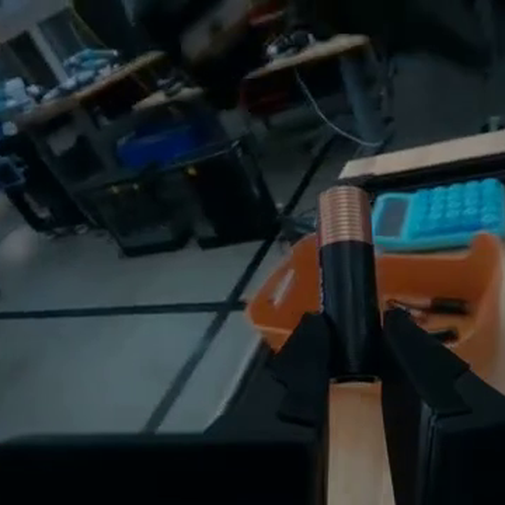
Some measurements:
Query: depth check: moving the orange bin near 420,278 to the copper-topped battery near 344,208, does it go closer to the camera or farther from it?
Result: Closer.
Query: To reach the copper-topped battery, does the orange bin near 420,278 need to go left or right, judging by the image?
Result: Left.
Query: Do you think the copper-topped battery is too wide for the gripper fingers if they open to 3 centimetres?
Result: No.
